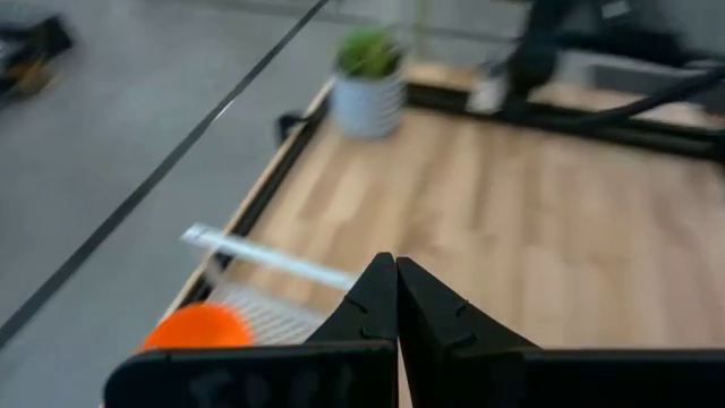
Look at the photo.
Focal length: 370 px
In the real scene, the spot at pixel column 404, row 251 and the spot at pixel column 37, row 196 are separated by 6.8 feet, point to point.
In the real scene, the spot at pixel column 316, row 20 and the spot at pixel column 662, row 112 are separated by 9.3 feet, point to point.
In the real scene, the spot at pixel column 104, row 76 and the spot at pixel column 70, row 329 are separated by 6.2 feet, point to point.
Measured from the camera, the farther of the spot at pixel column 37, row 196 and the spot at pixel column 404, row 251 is the spot at pixel column 37, row 196.
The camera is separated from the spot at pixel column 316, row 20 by 9.8 feet.
